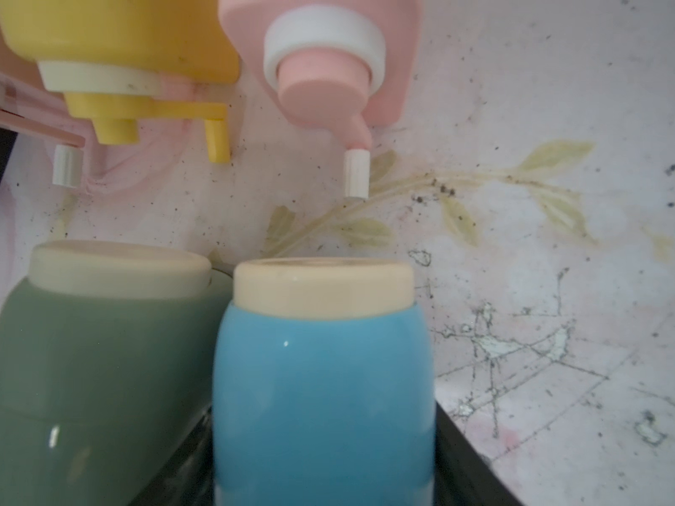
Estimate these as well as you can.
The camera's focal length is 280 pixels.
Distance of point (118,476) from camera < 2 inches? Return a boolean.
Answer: false
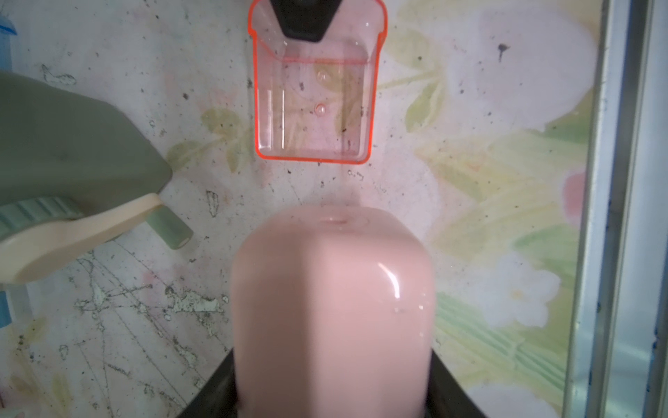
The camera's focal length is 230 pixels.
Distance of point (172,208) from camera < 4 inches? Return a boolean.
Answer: false
